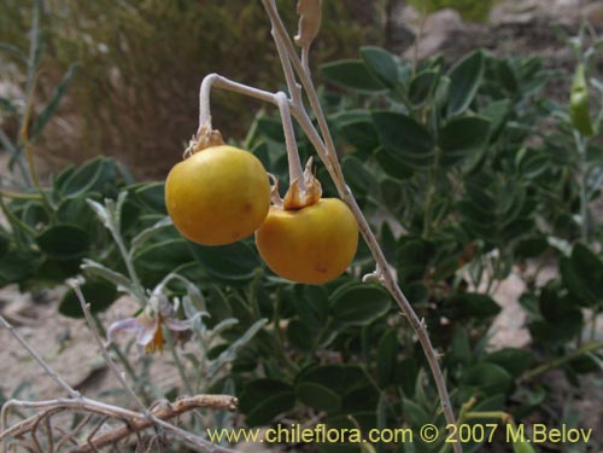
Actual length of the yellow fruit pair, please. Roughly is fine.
approximately 0.03 m
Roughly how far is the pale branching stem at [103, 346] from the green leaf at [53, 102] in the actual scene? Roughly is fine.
approximately 0.13 m
